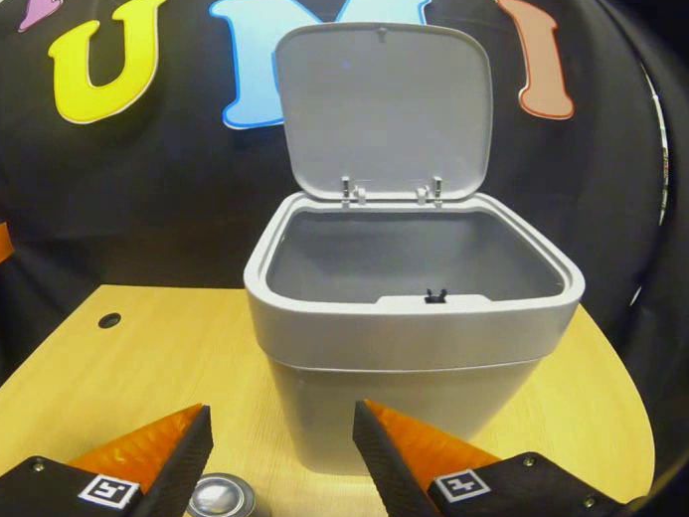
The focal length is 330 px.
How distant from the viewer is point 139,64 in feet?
1.089

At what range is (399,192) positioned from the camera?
0.277 meters

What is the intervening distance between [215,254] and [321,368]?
17.08 inches

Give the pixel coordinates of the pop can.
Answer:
(228,501)

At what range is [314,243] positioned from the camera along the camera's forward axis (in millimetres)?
296

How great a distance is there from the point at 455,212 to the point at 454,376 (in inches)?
6.48

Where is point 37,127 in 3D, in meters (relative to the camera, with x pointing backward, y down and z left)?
(-0.359, -0.316, 0.535)

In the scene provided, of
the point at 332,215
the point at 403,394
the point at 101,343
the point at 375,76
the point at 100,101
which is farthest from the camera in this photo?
the point at 101,343

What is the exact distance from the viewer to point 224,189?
46.2 cm

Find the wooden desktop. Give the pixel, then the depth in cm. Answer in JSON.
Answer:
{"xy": [115, 374], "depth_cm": 36.1}

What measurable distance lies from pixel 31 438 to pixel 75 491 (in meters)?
0.428

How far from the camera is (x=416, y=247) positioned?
11.89 inches

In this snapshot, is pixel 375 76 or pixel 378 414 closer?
pixel 378 414

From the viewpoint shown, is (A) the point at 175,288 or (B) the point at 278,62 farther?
(A) the point at 175,288

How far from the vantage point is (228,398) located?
1.151 feet

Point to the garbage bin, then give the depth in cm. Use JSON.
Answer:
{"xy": [412, 346], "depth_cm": 14.7}

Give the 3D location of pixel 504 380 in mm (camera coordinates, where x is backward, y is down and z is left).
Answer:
(-167, 76, -101)

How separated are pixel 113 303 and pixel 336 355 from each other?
586mm

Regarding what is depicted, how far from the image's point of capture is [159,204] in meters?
0.473

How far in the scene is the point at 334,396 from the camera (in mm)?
176
